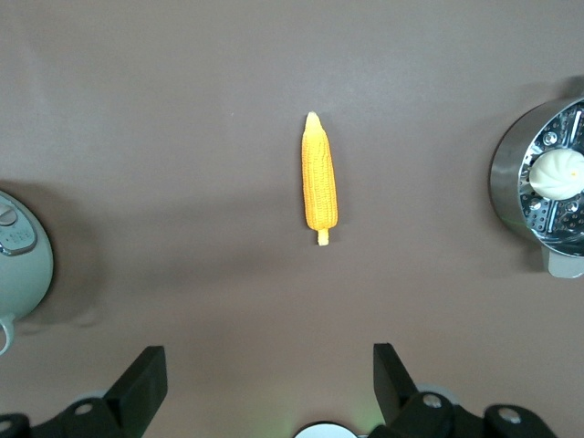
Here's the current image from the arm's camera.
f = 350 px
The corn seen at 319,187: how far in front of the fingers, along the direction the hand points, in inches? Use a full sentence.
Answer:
Along the tool axis, the corn seen at 319,187 sits beyond the tool tip by 15.3 in.
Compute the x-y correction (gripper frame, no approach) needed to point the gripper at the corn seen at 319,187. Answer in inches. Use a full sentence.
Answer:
Aligning the claw with the corn seen at 319,187 in the gripper frame takes 2.1 in to the right and 2.6 in up.
